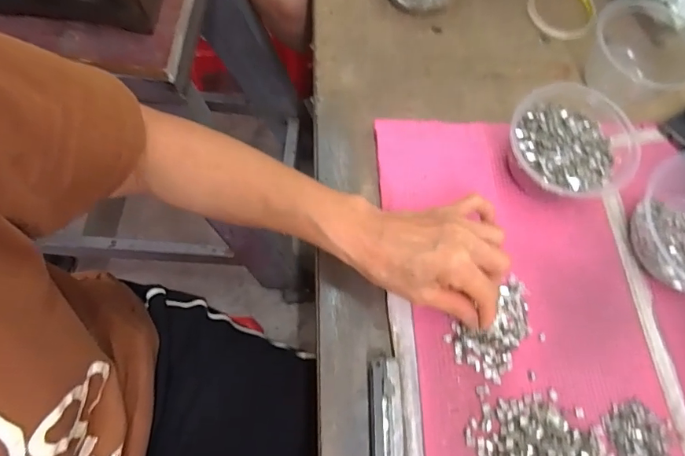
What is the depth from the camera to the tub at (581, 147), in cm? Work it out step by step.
Edges: (507, 147), (640, 147)
True size across the line of sight: about 12.6 cm
Size in the image = 640 - 507 = 133 px
Focal length: about 450 px
Depth = focal length * true size / size in the image = 450 * 12.6 / 133 = 42.6 cm
